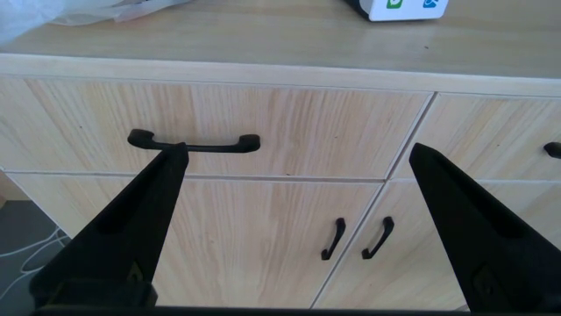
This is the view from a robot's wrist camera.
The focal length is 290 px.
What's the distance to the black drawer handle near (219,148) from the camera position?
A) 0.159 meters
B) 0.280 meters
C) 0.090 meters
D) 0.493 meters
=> B) 0.280 meters
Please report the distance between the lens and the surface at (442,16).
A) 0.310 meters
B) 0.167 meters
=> A) 0.310 meters
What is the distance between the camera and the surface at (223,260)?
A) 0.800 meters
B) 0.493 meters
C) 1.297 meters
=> B) 0.493 meters
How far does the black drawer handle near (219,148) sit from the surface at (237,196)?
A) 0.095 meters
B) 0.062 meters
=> A) 0.095 meters
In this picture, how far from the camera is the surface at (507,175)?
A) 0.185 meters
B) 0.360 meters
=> B) 0.360 meters
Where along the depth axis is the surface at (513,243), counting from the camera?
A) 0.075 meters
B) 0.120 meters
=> A) 0.075 meters
